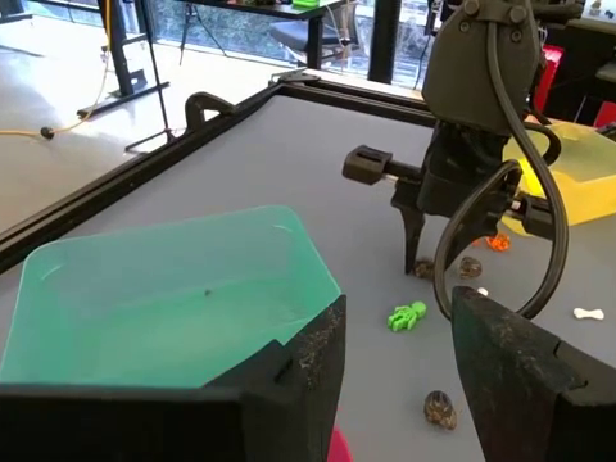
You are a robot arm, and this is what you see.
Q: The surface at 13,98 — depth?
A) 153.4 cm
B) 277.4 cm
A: B
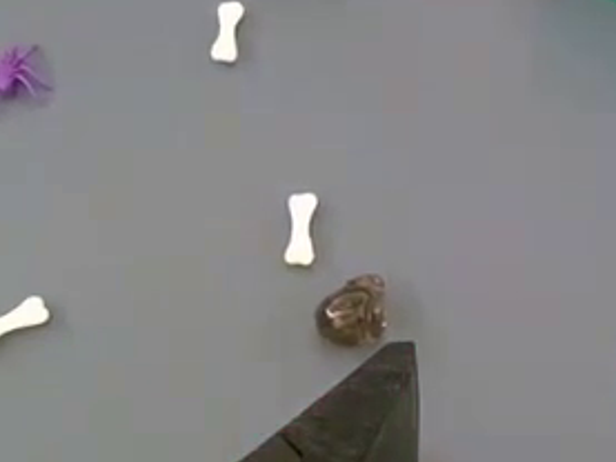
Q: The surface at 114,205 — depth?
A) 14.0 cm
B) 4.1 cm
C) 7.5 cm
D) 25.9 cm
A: D
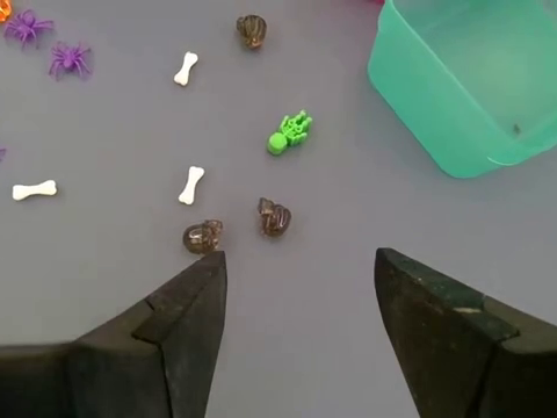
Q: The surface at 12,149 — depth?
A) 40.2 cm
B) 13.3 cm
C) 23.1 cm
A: C
